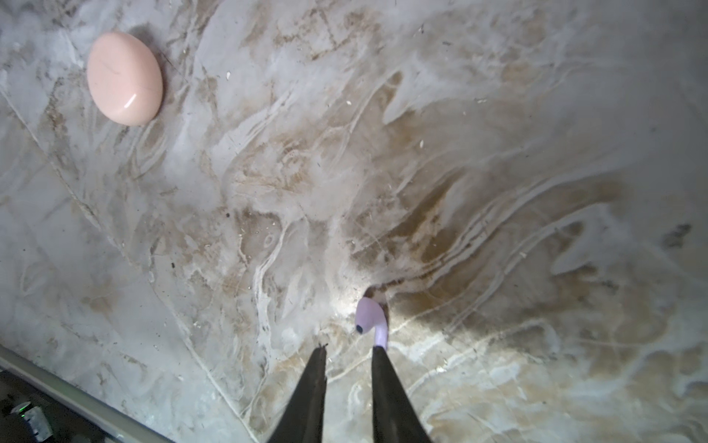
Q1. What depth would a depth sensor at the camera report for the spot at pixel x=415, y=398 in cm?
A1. Around 13.1 cm.

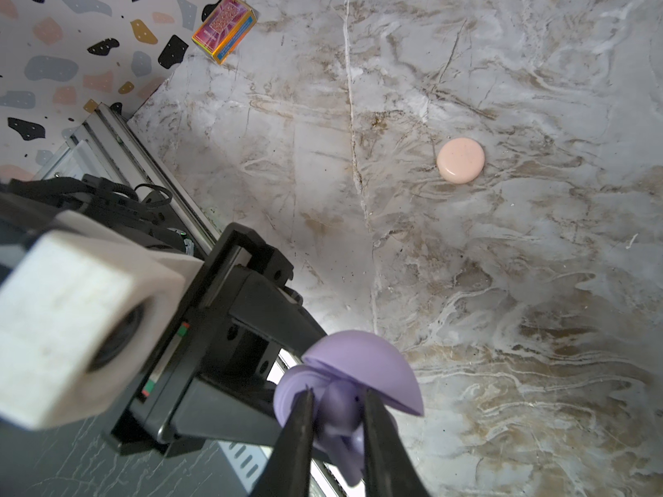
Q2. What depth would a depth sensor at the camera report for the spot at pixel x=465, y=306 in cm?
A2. Around 29.3 cm.

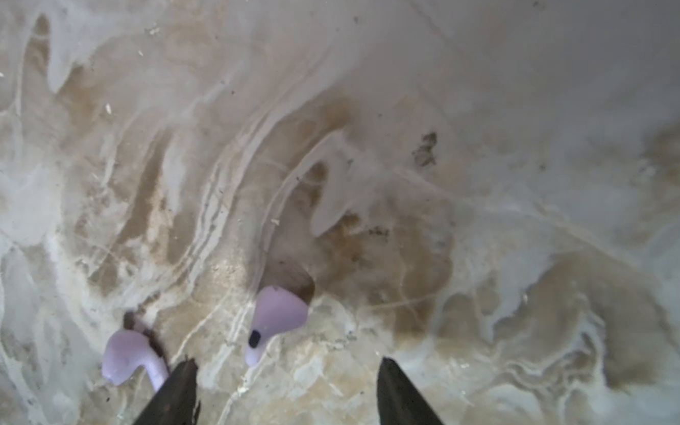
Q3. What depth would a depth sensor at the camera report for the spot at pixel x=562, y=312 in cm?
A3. Around 11.0 cm.

